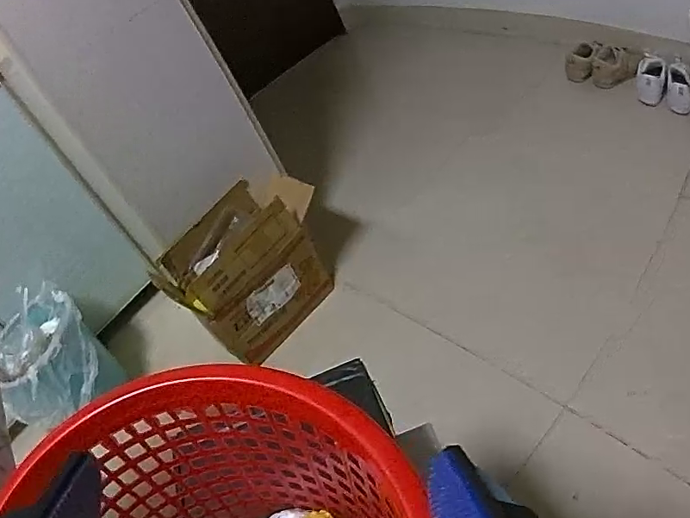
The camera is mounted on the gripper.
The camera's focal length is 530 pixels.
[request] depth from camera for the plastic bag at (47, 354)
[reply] roughly 39.7 inches
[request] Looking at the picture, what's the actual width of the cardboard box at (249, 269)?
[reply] roughly 11.1 inches
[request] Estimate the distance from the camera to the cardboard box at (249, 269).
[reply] roughly 39.3 inches
